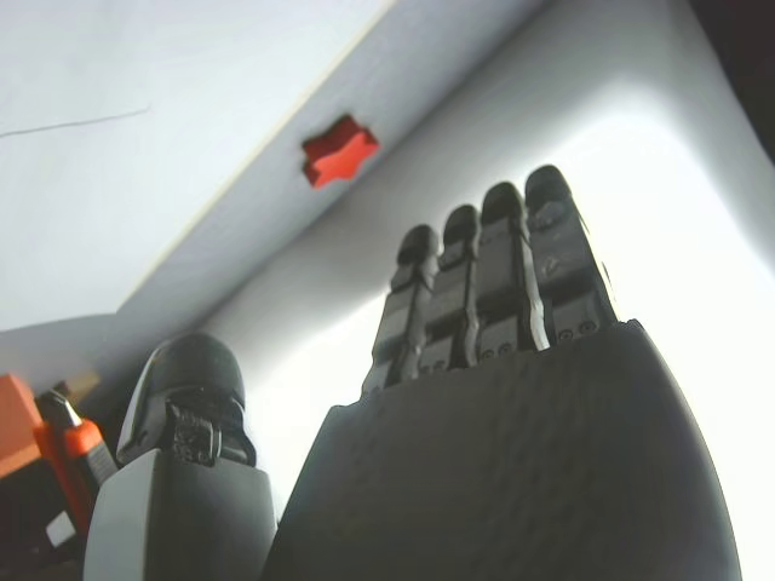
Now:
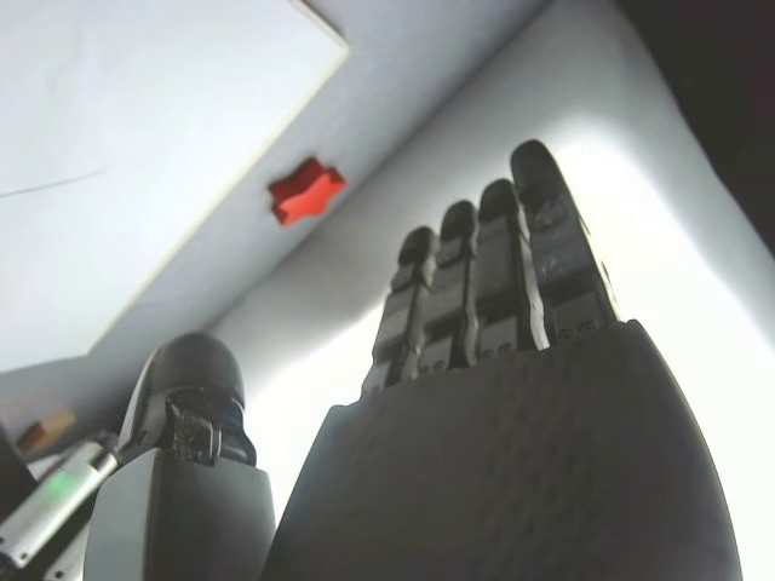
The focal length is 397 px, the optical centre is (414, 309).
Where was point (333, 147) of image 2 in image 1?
[369, 104]
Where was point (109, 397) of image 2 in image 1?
[132, 362]
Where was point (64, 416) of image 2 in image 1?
[89, 378]
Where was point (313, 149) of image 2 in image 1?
[349, 106]
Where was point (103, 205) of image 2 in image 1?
[143, 147]
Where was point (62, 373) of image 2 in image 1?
[89, 330]
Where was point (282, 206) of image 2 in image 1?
[315, 165]
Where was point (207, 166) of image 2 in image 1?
[247, 114]
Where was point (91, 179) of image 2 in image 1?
[134, 117]
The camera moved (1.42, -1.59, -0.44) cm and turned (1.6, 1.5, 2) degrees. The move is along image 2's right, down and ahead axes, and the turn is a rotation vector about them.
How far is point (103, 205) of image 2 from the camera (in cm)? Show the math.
Same point in image 1: (143, 147)
Lens distortion: small
Corrected for the turn = (143, 147) rotated by (-1.6, -1.5, -2) degrees = (125, 167)
Disparity in y = 167 - 205 = -38 px
Pixels from centre = 167 - 309 = -142 px
Depth = (focal length × move down - pixels from centre × move ahead) / disparity = (397 × (-1.59) - (-142) × (-0.44)) / (-38) = (-631.23 - 62.48) / (-38) = -693.71 / (-38) = 18.3 cm
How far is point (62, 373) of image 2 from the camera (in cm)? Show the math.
Same point in image 1: (89, 330)
Lens distortion: small
Corrected for the turn = (89, 330) rotated by (-1.6, -1.5, -2) degrees = (72, 354)
Disparity in y = 354 - 373 = -19 px
Pixels from centre = 354 - 309 = 45 px
Depth = (focal length × move down - pixels from centre × move ahead) / disparity = (397 × (-1.59) - 45 × (-0.44)) / (-19) = (-631.23 - (-19.8)) / (-19) = -611.43 / (-19) = 32.2 cm
